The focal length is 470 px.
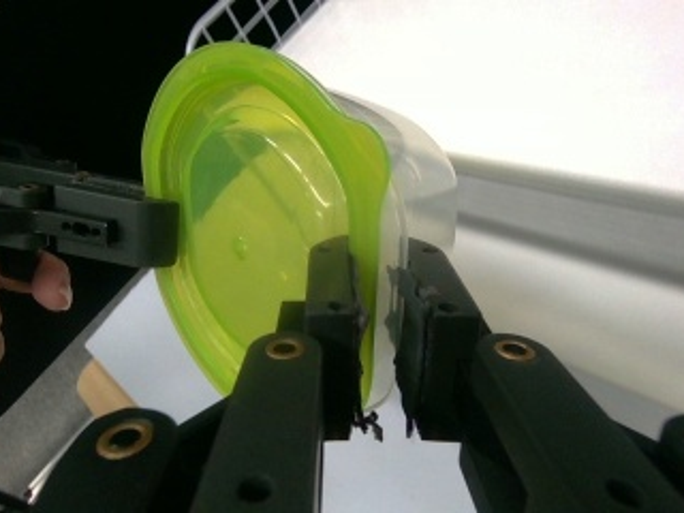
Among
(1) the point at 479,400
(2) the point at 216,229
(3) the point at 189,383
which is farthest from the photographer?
(3) the point at 189,383

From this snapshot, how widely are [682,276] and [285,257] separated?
0.308 m

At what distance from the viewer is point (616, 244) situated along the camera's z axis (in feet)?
1.164

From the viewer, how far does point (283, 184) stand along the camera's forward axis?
13.2 cm

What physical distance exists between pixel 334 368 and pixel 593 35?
56.1 centimetres

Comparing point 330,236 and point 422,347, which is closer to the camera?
point 422,347

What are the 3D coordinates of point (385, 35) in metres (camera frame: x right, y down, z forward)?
(0.063, -0.321, 0.674)

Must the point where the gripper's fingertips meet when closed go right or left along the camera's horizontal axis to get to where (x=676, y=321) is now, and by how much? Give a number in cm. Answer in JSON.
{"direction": "right", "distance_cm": 21.4}

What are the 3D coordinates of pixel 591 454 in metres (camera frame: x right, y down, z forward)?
(0.027, 0.022, 0.051)

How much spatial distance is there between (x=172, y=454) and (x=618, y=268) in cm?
36.6

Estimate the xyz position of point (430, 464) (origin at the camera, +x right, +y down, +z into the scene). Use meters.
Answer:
(0.062, 0.147, 0.330)

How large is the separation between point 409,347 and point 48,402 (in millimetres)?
1657

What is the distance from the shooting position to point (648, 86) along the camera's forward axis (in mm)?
436

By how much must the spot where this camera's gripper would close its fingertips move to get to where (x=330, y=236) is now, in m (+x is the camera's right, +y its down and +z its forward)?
(-0.008, -0.012, 0.012)

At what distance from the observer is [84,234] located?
0.171m

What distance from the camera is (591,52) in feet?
1.600

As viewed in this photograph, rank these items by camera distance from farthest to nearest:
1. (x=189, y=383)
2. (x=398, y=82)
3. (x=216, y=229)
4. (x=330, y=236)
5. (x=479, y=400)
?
(x=398, y=82), (x=189, y=383), (x=216, y=229), (x=330, y=236), (x=479, y=400)

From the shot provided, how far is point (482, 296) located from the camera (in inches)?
14.79

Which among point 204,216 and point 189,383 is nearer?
point 204,216

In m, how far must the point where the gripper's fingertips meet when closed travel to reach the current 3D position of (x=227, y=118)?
0.069

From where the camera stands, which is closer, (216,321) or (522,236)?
(216,321)

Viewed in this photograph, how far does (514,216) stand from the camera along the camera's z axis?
40.5 cm

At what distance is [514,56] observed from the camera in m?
0.531

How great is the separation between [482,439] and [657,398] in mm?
288

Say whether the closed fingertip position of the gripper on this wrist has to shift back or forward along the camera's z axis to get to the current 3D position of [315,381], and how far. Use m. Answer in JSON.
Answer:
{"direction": "back", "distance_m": 0.049}

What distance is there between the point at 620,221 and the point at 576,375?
129 mm

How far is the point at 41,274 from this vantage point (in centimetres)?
18.4
